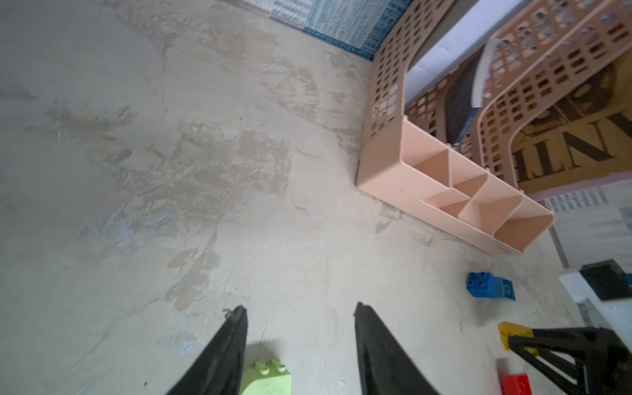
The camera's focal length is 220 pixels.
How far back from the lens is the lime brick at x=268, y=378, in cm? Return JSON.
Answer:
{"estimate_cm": 19.5}
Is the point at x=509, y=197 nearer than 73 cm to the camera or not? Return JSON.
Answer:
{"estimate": true}
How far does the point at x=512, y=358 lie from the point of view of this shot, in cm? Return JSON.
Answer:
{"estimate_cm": 35.8}
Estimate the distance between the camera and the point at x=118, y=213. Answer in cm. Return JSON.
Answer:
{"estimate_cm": 21.3}
